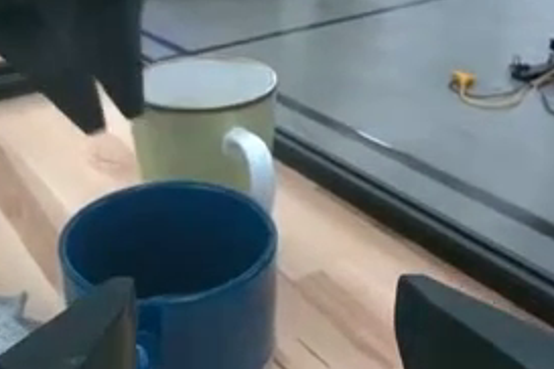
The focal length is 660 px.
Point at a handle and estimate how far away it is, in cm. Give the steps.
Position in the image: (244, 142)
Edge pixels: (233, 128), (273, 194)
Apparent span = √((273 - 233)² + (194 - 128)²) = 77 px
True span ≈ 4.4 cm
Distance from the camera = focal length · true span / apparent span = 660 · 4.4 / 77 = 37.7 cm
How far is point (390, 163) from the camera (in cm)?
228.9
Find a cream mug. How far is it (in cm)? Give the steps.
Position in the image: (203, 128)
Edge pixels: (132, 132), (272, 135)
Apparent span = √((272 - 132)² + (135 - 132)²) = 140 px
True span ≈ 8.4 cm
Distance from the camera = focal length · true span / apparent span = 660 · 8.4 / 140 = 39.6 cm
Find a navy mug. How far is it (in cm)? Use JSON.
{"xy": [175, 234], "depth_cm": 37.0}
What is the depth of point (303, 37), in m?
3.568
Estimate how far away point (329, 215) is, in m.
0.489
